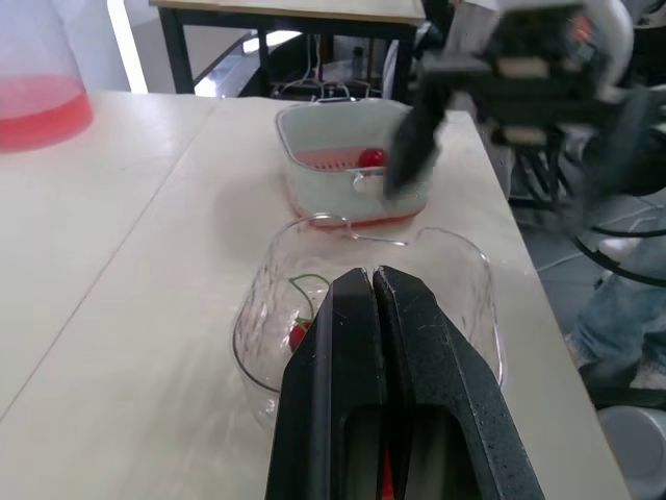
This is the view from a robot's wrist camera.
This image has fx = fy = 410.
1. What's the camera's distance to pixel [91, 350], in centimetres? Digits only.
29.6
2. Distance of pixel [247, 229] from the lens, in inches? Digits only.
15.8
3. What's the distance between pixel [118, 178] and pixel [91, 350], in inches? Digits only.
9.8
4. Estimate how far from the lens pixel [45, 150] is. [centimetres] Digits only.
52.4
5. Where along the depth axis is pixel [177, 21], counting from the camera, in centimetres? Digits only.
109.7
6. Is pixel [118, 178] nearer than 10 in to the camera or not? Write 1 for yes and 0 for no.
0
